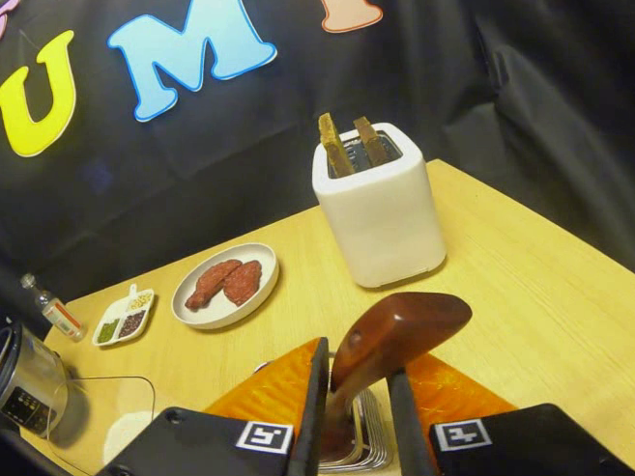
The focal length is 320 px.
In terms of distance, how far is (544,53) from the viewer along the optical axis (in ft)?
1.399

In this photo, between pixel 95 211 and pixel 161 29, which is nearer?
pixel 161 29

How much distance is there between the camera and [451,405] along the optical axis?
3.36 inches

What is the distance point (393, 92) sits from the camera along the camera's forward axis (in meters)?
0.704

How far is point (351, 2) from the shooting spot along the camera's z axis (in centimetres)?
56.4

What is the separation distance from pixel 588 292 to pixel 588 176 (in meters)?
0.462

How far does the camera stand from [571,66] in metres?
0.379

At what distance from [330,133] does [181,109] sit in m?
0.495

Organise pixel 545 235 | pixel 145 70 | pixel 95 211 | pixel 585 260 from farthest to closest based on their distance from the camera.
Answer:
pixel 95 211
pixel 145 70
pixel 545 235
pixel 585 260

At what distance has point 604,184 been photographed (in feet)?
1.428

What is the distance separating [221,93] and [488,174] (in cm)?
72.7

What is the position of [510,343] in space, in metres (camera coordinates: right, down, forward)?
(0.165, 0.111, 0.222)

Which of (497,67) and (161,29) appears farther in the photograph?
(497,67)

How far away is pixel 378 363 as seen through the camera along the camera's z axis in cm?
10.0

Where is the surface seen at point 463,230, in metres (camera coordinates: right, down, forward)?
(0.194, -0.009, 0.383)

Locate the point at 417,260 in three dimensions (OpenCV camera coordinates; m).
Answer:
(0.109, 0.029, 0.332)

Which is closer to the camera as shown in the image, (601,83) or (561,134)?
(601,83)

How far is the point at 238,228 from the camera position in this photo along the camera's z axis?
0.788m

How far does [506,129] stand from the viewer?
658 mm

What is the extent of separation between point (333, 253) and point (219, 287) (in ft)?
0.669

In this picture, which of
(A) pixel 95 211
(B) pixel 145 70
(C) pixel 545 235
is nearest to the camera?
(C) pixel 545 235

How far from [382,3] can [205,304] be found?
0.886 m

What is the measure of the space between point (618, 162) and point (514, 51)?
39.5cm
